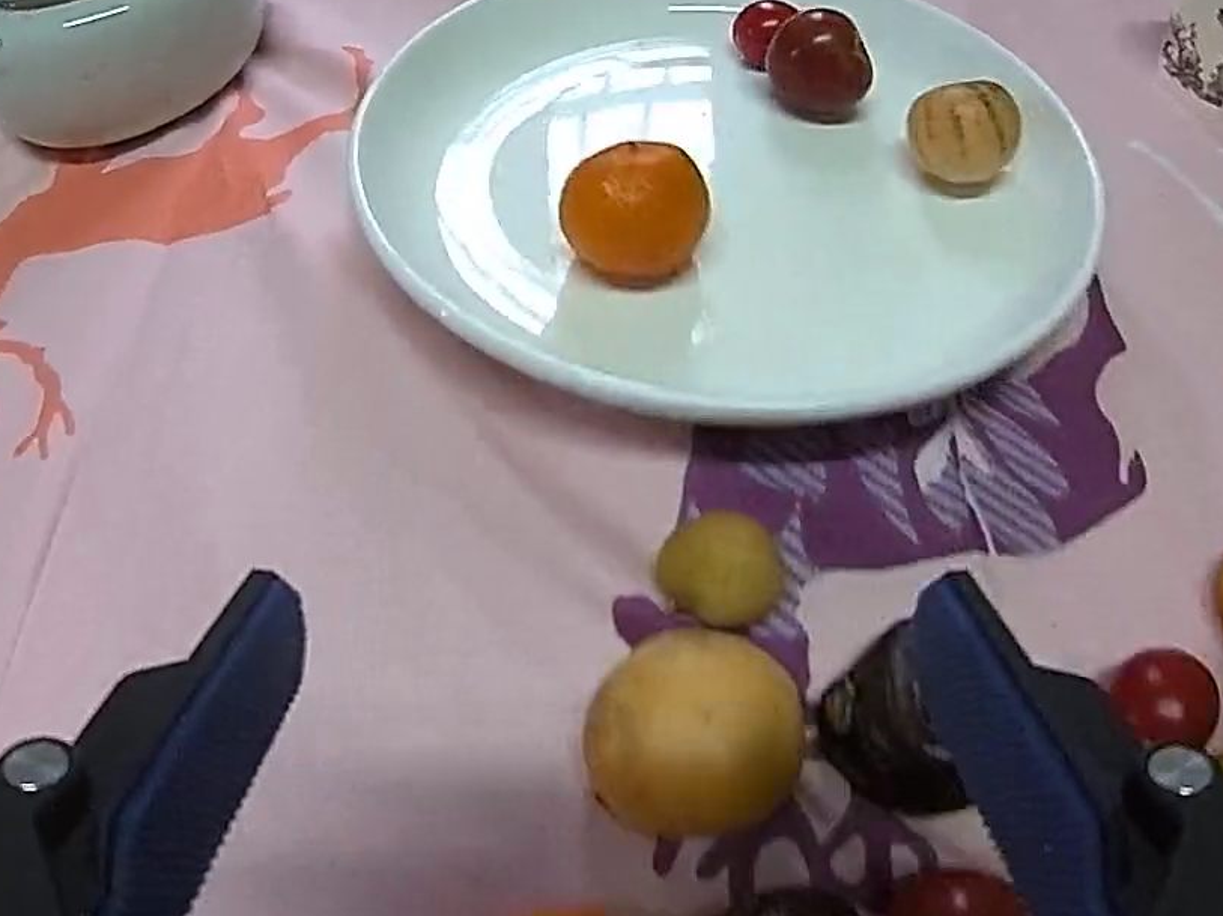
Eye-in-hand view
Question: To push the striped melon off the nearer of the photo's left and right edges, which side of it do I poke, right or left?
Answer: left

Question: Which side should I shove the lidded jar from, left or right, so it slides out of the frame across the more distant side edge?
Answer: left

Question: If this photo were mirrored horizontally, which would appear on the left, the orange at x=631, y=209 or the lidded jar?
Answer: the orange

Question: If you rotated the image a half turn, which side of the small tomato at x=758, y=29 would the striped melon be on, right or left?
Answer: left

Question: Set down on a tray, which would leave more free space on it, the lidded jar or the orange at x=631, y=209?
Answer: the orange

